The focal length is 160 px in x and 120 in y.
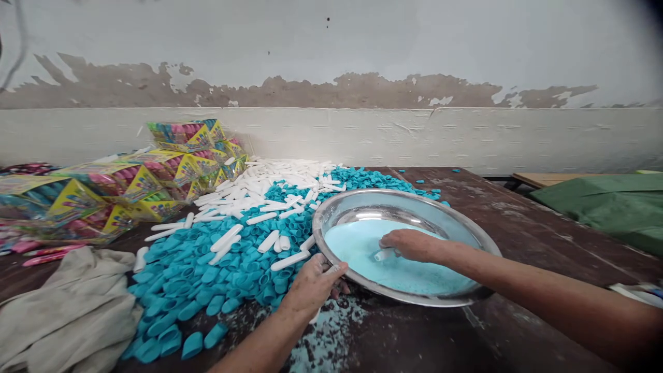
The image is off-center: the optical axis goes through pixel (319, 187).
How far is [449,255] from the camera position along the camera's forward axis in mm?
245

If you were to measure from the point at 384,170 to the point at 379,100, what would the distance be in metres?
0.446

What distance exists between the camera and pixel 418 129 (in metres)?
0.815

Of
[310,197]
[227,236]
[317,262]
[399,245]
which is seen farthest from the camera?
[310,197]

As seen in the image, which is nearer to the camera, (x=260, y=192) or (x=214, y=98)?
(x=260, y=192)

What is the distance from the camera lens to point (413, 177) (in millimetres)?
838

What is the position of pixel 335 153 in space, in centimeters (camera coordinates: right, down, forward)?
(8.6, -24.9, 90.0)

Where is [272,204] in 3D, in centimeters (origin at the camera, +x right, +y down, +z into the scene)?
(-15.2, 7.3, 51.8)

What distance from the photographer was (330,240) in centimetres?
40.3

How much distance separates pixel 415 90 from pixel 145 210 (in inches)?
45.64

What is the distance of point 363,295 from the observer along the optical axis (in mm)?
319

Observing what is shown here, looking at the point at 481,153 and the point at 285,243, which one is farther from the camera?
the point at 481,153

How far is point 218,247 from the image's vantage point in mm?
356

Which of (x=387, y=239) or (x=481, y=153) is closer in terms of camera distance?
(x=387, y=239)

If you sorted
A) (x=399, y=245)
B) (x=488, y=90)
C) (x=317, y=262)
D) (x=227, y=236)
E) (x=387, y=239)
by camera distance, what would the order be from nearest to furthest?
(x=317, y=262) → (x=399, y=245) → (x=387, y=239) → (x=227, y=236) → (x=488, y=90)

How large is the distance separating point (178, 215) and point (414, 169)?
1.146 metres

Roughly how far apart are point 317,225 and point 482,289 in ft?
0.957

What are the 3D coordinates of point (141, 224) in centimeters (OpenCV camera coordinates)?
(-57.6, 15.7, 52.1)

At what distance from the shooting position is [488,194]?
27.48 inches

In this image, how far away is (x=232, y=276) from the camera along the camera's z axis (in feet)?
1.034

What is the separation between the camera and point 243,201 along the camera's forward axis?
562mm

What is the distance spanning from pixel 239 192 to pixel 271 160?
1.099 ft

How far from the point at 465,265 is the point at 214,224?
0.550 meters
